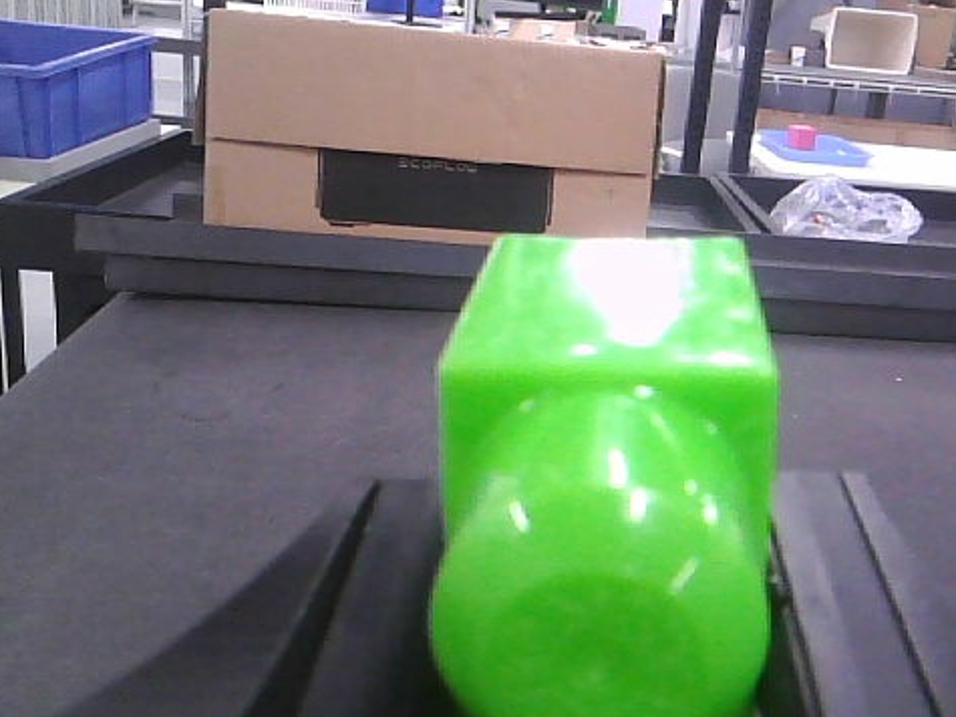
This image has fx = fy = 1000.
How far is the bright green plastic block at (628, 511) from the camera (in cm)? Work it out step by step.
Real size ≈ 3.0 cm
Edge pixels: (441, 505), (769, 516)
Size in pixels = sqrt((769 - 441)^2 + (516 - 505)^2) = 328 px
Depth = focal length * real size / size in pixels = 1000 * 3.0 / 328 = 9.1 cm
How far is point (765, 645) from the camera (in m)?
0.086
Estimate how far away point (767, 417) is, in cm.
9.5
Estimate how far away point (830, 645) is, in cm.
8.5
